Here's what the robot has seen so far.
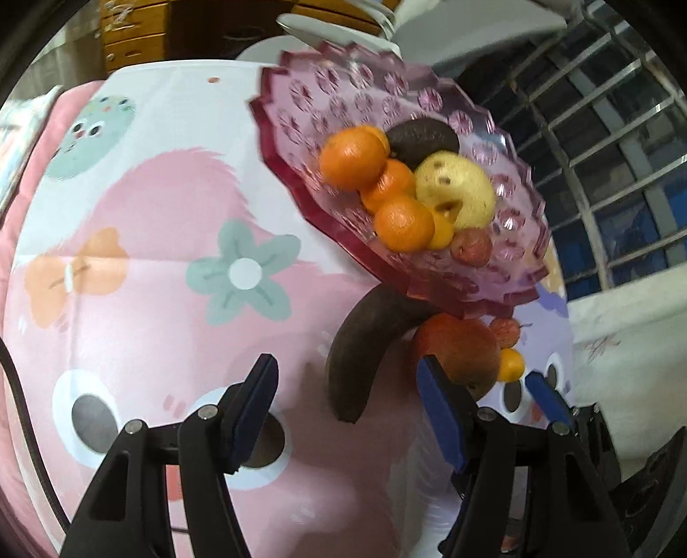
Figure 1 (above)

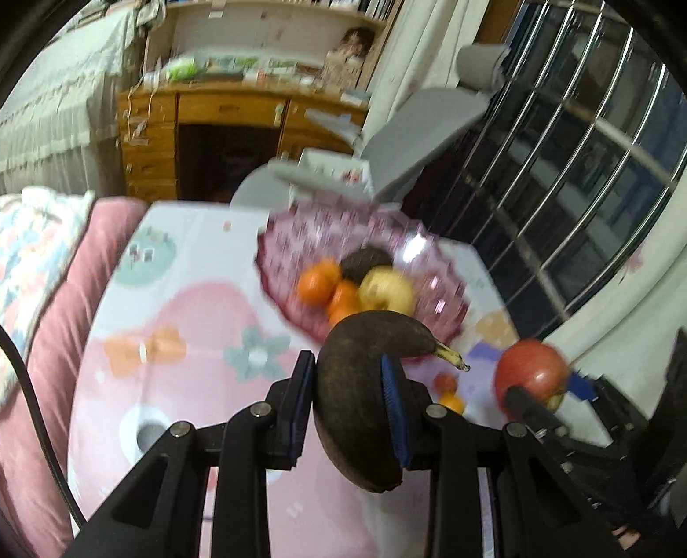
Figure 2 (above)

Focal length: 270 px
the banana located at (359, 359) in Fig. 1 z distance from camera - 0.151 m
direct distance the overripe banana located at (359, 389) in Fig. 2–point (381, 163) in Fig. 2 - 0.775 m
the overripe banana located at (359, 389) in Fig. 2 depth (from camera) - 0.095 m
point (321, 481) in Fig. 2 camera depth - 0.208 m
